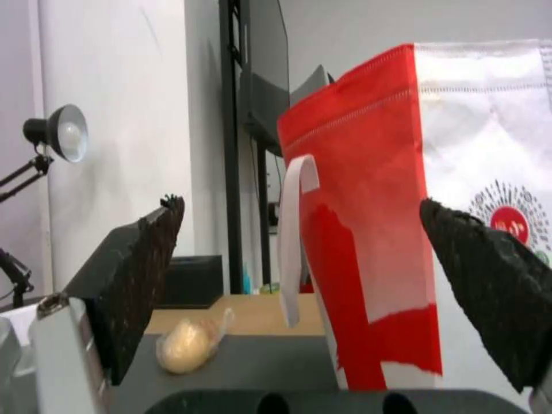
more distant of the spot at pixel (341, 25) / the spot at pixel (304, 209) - the spot at pixel (341, 25)
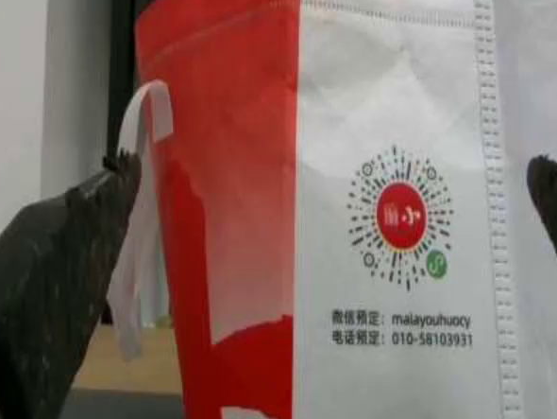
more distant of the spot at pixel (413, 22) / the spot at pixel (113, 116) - the spot at pixel (113, 116)
